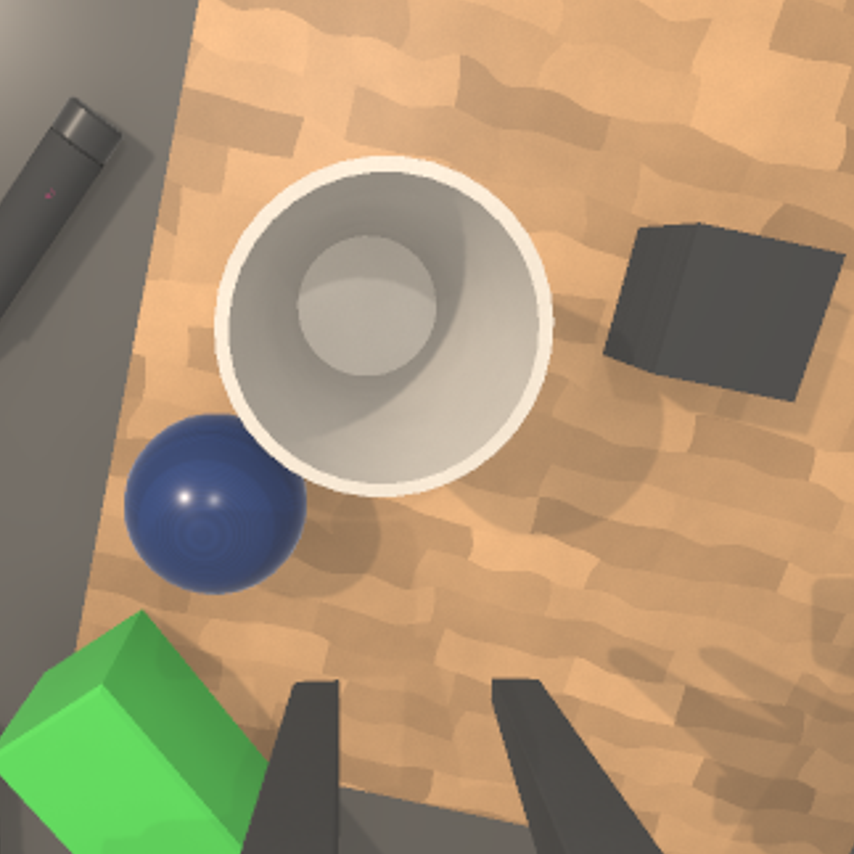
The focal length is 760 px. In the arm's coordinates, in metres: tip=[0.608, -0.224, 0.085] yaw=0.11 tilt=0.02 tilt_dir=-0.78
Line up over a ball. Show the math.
Ball: pixel (212, 506)
Where the gripper would land: (371, 451)
Offset right in the picture ≈ -0.045 m
Offset up in the picture ≈ 0.000 m
Picture right, in the arm's axes = (cos(yaw), sin(yaw)) = (cos(0.11), sin(0.11)) = (0.994, 0.110)
Picture up, in the arm's axes = (-sin(yaw), cos(yaw)) = (-0.110, 0.994)
Move = offset right * picture right + offset up * picture up = -0.045 * (0.994, 0.110) + 0.000 * (-0.110, 0.994) = (-0.045, -0.005) m
Target = tip + move = (0.608, -0.224) + (-0.045, -0.005) = (0.563, -0.229) m
Length of the move = sqrt((-0.045)^2 + (-0.005)^2) = 0.045 m
Already lined up (within 0.02 m)? 0.045 >= 0.02, so no
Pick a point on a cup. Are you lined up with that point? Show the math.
Cup: pixel (384, 326)
Where the gripper would land: (371, 451)
Offset right in the picture ≈ 0.005 m
Offset up in the picture ≈ 0.043 m
Picture right, in the arm's axes = (cos(yaw), sin(yaw)) = (cos(0.11), sin(0.11)) = (0.994, 0.110)
Picture up, in the arm's axes = (-sin(yaw), cos(yaw)) = (-0.110, 0.994)
Move = offset right * picture right + offset up * picture up = 0.005 * (0.994, 0.110) + 0.043 * (-0.110, 0.994) = (0.000, 0.043) m
Target = tip + move = (0.608, -0.224) + (0.000, 0.043) = (0.608, -0.181) m
Length of the move = sqrt(0.000^2 + 0.043^2) = 0.043 m
Lined up (within 0.02 m)? 0.043 >= 0.02, so no
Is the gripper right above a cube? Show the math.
Cube: pixel (723, 308)
Where the gripper would land: (371, 451)
Offset right in the picture ≈ 0.094 m
Offset up in the picture ≈ 0.049 m
Picture right, in the arm's axes = (cos(yaw), sin(yaw)) = (cos(0.11), sin(0.11)) = (0.994, 0.110)
Picture up, in the arm's axes = (-sin(yaw), cos(yaw)) = (-0.110, 0.994)
Move = offset right * picture right + offset up * picture up = 0.094 * (0.994, 0.110) + 0.049 * (-0.110, 0.994) = (0.088, 0.059) m
Target = tip + move = (0.608, -0.224) + (0.088, 0.059) = (0.696, -0.165) m
Length of the move = sqrt(0.088^2 + 0.059^2) = 0.106 m
Lined up (within 0.02 m)? 0.106 >= 0.02, so no
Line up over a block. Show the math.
Block: pixel (138, 781)
Where the gripper would land: (371, 451)
Offset right in the picture ≈ -0.073 m
Offset up in the picture ≈ -0.088 m
Picture right, in the arm's axes = (cos(yaw), sin(yaw)) = (cos(0.11), sin(0.11)) = (0.994, 0.110)
Picture up, in the arm's axes = (-sin(yaw), cos(yaw)) = (-0.110, 0.994)
Move = offset right * picture right + offset up * picture up = -0.073 * (0.994, 0.110) + (-0.088) * (-0.110, 0.994) = (-0.063, -0.096) m
Target = tip + move = (0.608, -0.224) + (-0.063, -0.096) = (0.545, -0.320) m
Length of the move = sqrt((-0.063)^2 + (-0.096)^2) = 0.115 m
Already lined up (within 0.02 m)? 0.115 >= 0.02, so no
